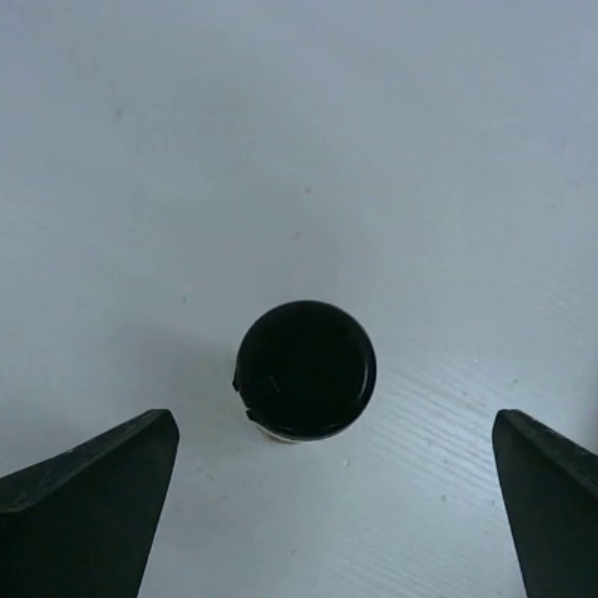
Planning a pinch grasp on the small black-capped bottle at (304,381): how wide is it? approximately 4 cm
